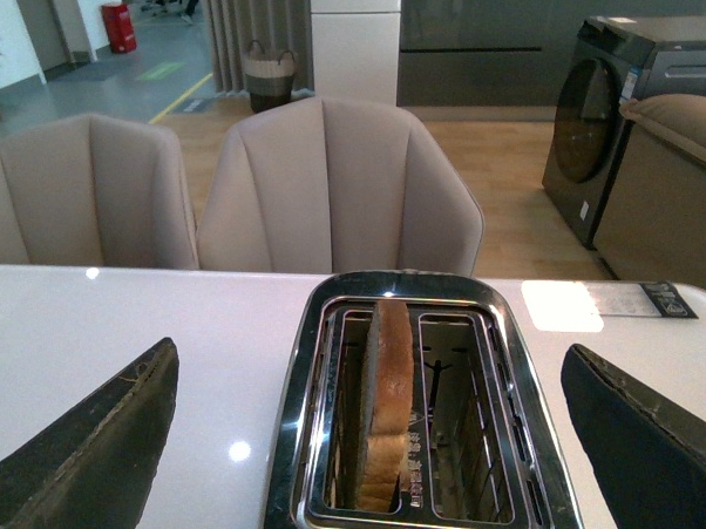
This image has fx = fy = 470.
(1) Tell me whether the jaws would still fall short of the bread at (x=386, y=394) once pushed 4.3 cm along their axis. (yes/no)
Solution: yes
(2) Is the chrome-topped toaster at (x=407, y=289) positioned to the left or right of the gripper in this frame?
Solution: right
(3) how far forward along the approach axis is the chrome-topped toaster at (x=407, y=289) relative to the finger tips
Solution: roughly 21.7 cm
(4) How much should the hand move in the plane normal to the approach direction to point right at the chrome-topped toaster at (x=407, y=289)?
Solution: right 5.0 cm and down 13.2 cm
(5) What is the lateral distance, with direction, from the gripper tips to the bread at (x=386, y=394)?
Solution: right 1.9 cm
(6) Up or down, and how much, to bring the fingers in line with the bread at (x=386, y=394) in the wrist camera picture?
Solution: down 10.2 cm
